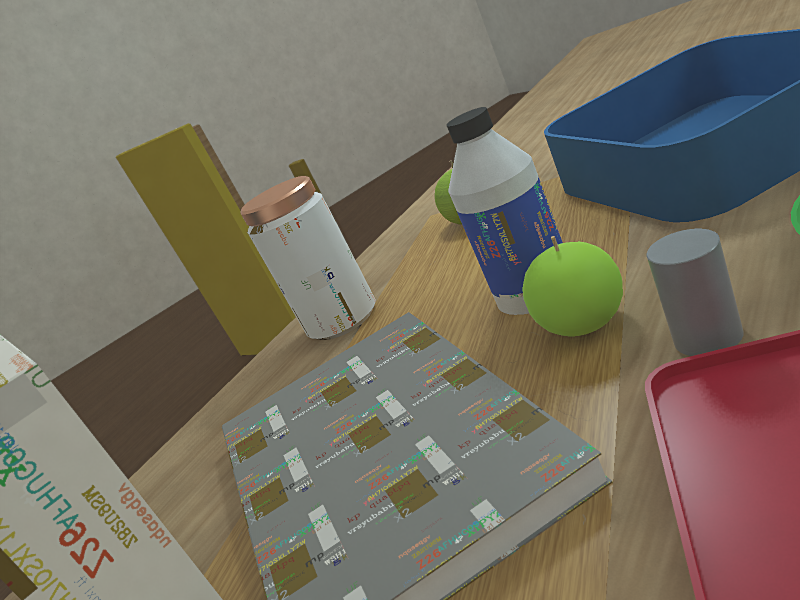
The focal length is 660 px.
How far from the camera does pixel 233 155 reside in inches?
153.48

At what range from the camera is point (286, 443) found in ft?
1.450

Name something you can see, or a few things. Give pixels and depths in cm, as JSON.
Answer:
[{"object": "cylinder", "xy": [695, 291], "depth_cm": 35.1}, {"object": "bin", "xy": [682, 112], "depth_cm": 71.0}]

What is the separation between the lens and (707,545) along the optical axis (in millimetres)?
267

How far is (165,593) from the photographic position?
300 millimetres

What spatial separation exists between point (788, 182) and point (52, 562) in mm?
526

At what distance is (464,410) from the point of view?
0.388 metres

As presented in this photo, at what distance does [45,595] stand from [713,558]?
26.8 cm

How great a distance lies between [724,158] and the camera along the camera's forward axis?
48.2 centimetres

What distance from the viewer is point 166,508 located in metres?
0.475

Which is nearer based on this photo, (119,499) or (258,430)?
(119,499)

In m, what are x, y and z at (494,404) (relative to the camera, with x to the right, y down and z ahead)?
(0.054, 0.060, 0.381)

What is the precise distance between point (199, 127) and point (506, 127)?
1.682 m

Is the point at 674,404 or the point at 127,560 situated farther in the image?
the point at 674,404

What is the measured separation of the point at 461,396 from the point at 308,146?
3.910 meters

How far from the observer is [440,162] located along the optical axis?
13.223 ft

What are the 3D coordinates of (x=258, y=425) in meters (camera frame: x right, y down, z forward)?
(-0.102, 0.091, 0.480)
